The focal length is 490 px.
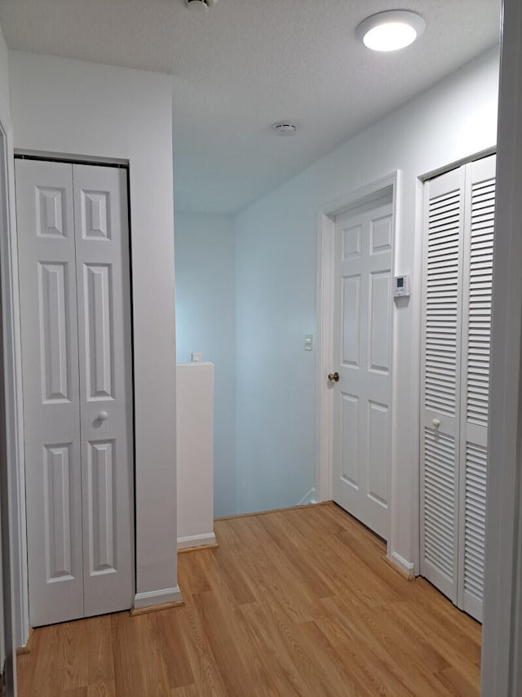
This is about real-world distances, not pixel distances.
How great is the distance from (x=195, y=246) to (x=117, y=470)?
339 centimetres

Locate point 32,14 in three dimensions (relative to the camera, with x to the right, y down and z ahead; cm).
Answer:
(-80, -117, 171)

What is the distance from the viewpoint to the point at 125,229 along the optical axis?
2.15 meters

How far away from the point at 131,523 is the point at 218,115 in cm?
214

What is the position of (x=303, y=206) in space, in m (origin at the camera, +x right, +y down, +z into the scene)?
(0.32, -1.07, 3.67)

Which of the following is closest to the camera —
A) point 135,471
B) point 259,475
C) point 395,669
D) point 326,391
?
point 395,669

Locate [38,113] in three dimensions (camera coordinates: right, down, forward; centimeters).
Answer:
(-91, -96, 199)

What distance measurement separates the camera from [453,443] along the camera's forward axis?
2266 mm

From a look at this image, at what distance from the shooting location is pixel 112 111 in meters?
2.09

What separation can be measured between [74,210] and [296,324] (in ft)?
6.95

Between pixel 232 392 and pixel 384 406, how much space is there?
2.74m

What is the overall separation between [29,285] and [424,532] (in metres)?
2.21

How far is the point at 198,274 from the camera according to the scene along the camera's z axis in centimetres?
520

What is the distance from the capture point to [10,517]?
5.86 feet

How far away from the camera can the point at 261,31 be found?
1.83m

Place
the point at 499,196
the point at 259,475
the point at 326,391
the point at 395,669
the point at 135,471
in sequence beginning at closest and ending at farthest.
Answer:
the point at 499,196
the point at 395,669
the point at 135,471
the point at 326,391
the point at 259,475

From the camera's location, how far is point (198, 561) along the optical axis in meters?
2.68

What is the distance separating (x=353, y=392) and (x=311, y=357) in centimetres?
51

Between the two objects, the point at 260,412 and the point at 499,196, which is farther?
the point at 260,412

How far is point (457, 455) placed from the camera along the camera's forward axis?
7.32 feet

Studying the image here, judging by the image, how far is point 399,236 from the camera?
8.48 ft

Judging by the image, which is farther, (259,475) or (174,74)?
(259,475)

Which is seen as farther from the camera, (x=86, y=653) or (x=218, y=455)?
(x=218, y=455)
